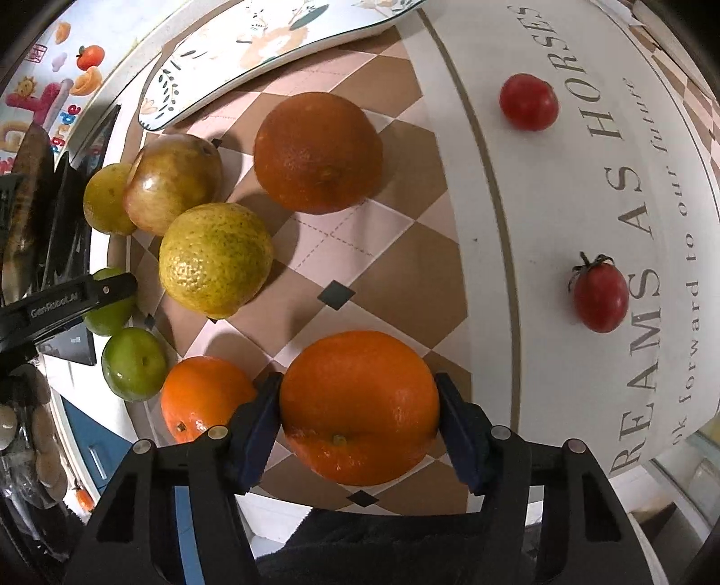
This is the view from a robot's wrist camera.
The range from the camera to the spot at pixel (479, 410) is 8cm.
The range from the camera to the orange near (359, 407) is 8cm.
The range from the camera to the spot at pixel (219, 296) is 10cm.
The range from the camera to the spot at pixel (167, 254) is 9cm.
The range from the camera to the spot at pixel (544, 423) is 10cm.
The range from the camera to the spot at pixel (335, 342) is 9cm.
